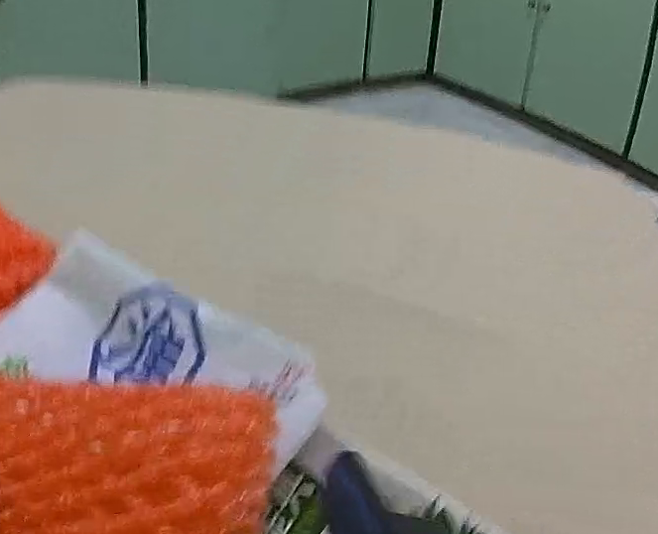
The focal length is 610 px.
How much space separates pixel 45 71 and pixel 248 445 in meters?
1.57

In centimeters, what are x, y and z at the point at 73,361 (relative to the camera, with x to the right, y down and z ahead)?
(-7.5, 2.8, 16.7)

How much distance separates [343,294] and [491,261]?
0.09 meters

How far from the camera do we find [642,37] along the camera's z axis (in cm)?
182.9

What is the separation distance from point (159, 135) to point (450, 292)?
0.23 metres

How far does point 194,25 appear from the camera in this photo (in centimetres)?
165.6

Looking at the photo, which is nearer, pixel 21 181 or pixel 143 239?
pixel 143 239

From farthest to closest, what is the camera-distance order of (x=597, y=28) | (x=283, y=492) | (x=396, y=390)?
(x=597, y=28), (x=396, y=390), (x=283, y=492)

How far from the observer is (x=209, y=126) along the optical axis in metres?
0.41

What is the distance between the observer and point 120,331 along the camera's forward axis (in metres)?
0.17

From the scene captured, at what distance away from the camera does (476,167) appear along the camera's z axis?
1.334 ft

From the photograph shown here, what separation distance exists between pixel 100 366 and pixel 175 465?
0.07m

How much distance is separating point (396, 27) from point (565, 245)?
216.8cm

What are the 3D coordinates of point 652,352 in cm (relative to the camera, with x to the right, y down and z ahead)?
(15.7, 3.6, 25.8)

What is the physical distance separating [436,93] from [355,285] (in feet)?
7.87

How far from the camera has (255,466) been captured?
11.3 cm

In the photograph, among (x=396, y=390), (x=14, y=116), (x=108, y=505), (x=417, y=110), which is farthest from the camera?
(x=417, y=110)

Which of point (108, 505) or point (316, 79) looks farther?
point (316, 79)

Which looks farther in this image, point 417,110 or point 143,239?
point 417,110

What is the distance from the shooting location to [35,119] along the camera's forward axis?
1.328 ft

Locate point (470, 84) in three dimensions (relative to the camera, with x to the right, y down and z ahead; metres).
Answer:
(0.625, -0.750, 2.439)

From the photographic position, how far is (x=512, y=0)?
215.3cm

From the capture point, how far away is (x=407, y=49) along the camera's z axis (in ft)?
7.86
